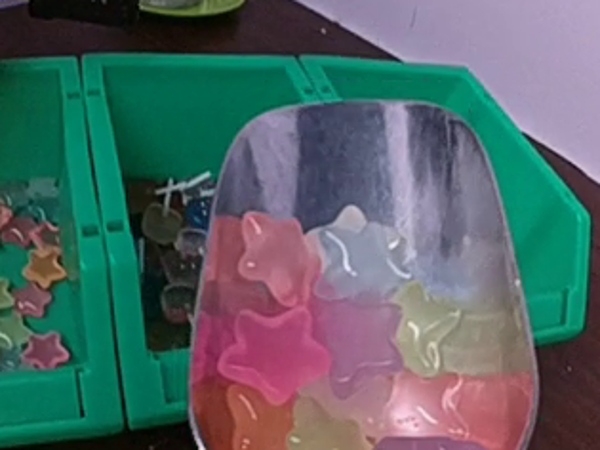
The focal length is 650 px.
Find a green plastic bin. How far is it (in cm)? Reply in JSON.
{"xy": [35, 138], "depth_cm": 31.0}
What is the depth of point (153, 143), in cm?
34.5
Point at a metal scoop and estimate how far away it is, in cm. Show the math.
Position in the image: (366, 367)
Endpoints: (191, 395), (536, 395)
Size in the image = 536 - 191 = 345 px
True size: about 5.5 cm
Depth = focal length * true size / size in the image = 650 * 5.5 / 345 = 10.4 cm
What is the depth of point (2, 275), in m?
0.27
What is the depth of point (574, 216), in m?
0.34
